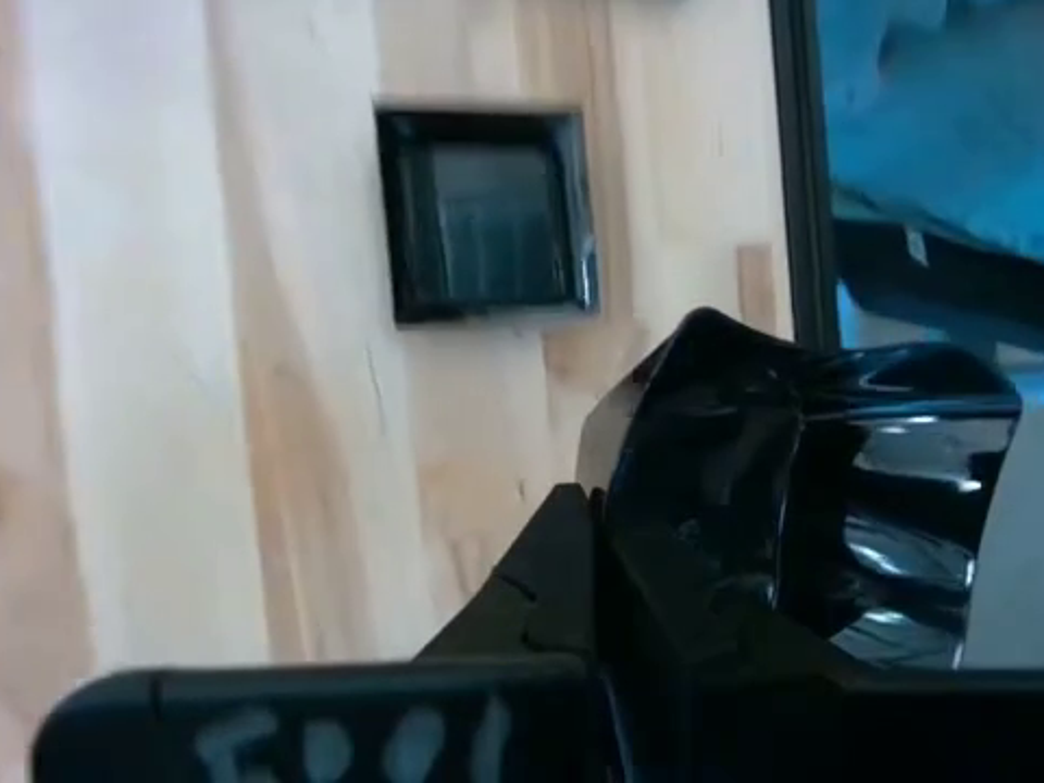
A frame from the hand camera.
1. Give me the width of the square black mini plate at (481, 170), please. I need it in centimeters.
About 6.2 centimeters
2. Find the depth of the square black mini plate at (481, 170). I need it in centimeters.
About 20.8 centimeters
